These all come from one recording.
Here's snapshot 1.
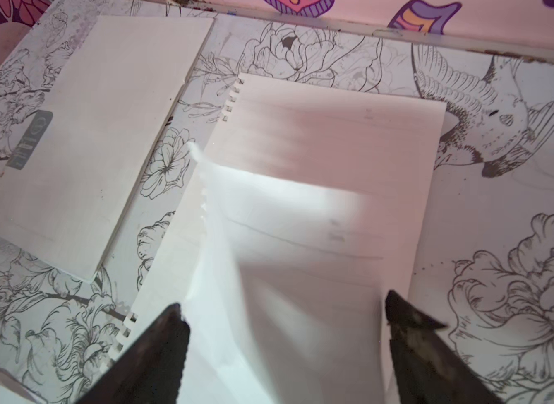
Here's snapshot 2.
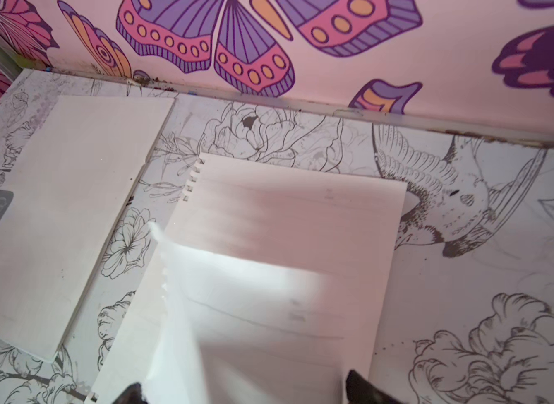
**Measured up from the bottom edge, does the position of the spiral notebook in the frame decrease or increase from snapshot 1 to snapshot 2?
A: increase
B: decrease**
B

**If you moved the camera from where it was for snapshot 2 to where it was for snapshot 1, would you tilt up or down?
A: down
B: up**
A

